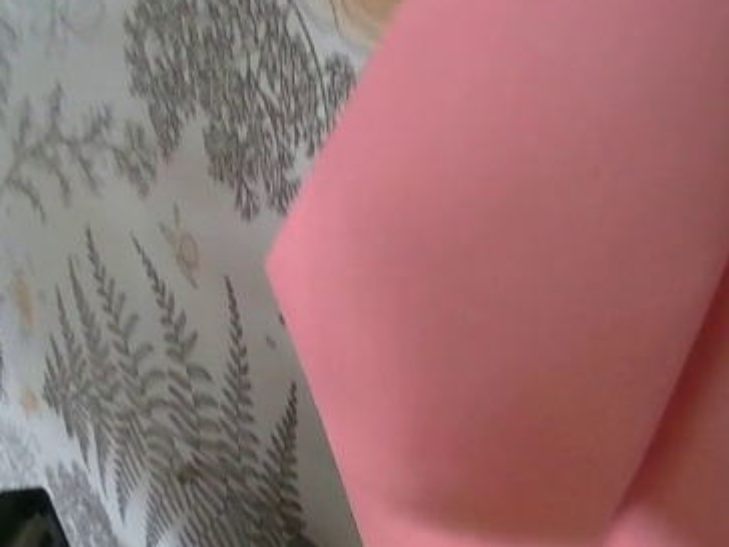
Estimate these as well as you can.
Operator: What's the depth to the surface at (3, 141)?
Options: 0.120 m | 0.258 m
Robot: 0.258 m
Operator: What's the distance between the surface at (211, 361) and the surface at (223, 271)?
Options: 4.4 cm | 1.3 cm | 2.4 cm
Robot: 2.4 cm
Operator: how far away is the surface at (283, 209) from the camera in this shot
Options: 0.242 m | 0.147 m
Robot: 0.147 m
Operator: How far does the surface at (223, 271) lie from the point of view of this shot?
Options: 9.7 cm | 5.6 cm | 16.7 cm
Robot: 16.7 cm
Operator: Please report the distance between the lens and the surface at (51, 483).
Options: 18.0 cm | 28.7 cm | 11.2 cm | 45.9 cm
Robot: 28.7 cm
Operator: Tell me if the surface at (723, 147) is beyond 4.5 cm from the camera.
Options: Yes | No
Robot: Yes
